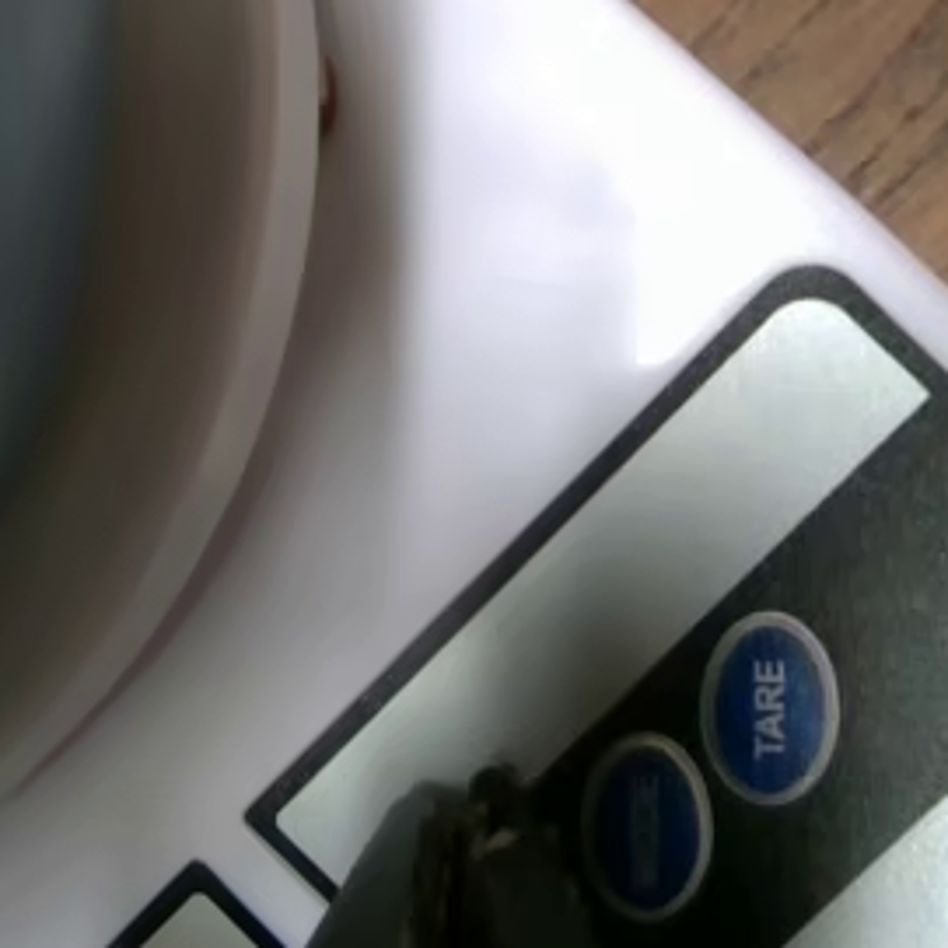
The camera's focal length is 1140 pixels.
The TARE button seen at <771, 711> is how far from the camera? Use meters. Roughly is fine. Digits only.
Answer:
0.09
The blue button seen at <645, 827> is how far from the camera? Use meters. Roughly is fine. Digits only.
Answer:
0.09
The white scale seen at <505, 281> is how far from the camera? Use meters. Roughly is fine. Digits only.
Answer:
0.10
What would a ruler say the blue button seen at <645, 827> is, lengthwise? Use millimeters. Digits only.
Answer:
15
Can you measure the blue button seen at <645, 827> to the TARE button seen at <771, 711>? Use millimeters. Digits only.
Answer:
14
